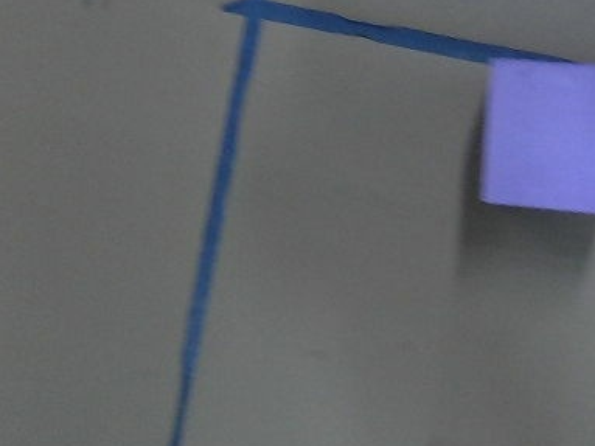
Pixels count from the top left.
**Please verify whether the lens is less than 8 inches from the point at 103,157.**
no

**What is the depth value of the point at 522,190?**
11.5 inches

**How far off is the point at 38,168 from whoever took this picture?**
16.3 inches

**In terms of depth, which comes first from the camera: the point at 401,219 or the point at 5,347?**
the point at 401,219

